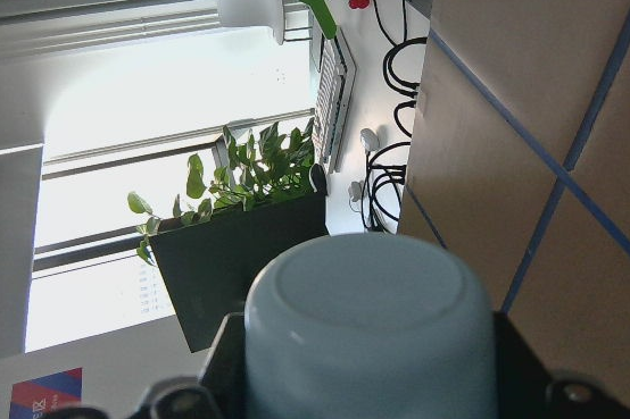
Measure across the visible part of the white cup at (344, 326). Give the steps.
Real size ≈ 5.8 cm
Edges: (246, 326), (492, 326)
Size in the image = 492 - 246 = 246 px
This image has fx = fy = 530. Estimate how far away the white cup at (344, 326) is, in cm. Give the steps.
Distance from the camera = focal length × real size / size in the image = 530 × 5.8 / 246 = 12.5 cm
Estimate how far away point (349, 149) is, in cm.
124.0
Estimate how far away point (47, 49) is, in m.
3.270
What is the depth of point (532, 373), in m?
0.118
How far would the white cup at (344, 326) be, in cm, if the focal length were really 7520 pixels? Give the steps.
Distance from the camera = focal length × real size / size in the image = 7520 × 5.8 / 246 = 177.3 cm
